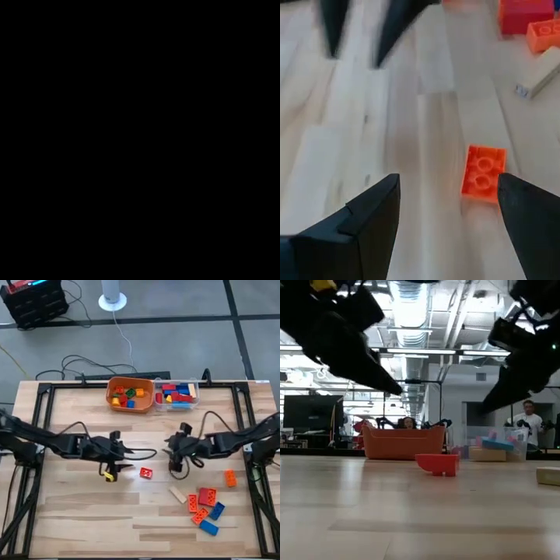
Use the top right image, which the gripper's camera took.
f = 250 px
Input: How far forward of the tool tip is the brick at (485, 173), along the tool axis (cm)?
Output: Roughly 9.0 centimetres
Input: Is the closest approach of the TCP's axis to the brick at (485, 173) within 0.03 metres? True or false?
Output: False
